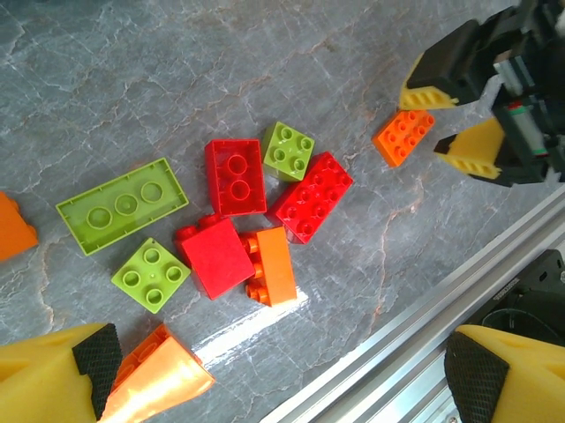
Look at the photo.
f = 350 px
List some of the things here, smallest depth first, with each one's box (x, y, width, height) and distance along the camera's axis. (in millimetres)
1. orange toy brick: [99, 324, 116, 99]; 183 mm
2. green toy brick: [56, 158, 132, 98]; 195 mm
3. green toy brick: [111, 238, 80, 76]; 196 mm
4. red toy brick: [175, 214, 80, 86]; 200 mm
5. orange toy brick: [241, 226, 56, 81]; 214 mm
6. red toy brick: [205, 139, 62, 77]; 224 mm
7. green toy brick: [262, 122, 52, 60]; 237 mm
8. red toy brick: [267, 152, 86, 92]; 242 mm
9. orange toy brick: [373, 110, 61, 57]; 288 mm

